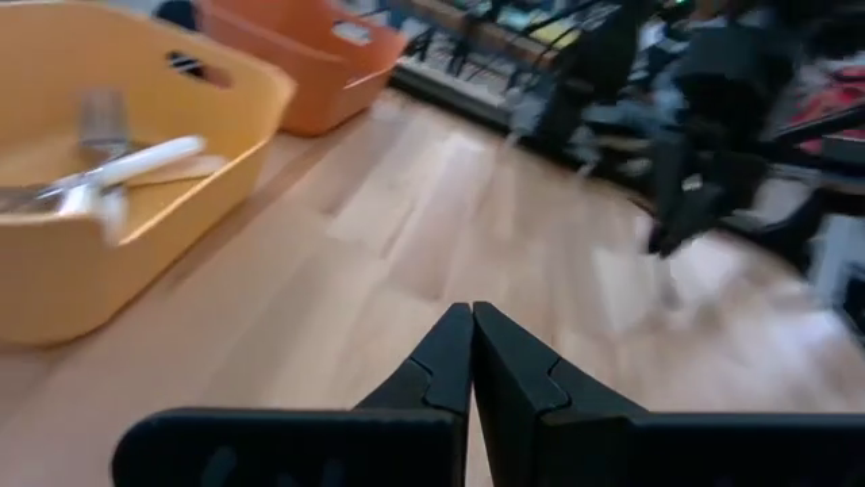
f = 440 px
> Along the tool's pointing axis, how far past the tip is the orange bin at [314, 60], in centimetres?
Estimated 28.2 centimetres.
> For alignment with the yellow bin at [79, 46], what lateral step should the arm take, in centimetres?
Probably 23.4 centimetres left.
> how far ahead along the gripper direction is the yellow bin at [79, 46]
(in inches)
7.9 inches or so.
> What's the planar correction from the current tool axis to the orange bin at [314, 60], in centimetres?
The gripper should go 10.8 centimetres left and 7.7 centimetres up.
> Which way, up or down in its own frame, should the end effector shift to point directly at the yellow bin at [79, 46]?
The gripper should go up.
